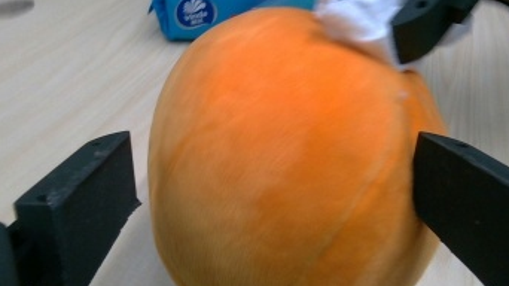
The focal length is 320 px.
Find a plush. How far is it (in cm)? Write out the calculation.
Location: (289, 121)
Edge pixels: (149, 155), (411, 155)
Apparent size = 411 - 149 = 262 px
Real size ≈ 7.2 cm
Distance = focal length · real size / apparent size = 320 · 7.2 / 262 = 8.8 cm
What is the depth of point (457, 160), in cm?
7.4
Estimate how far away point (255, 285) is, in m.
0.077
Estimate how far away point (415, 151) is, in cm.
8.7
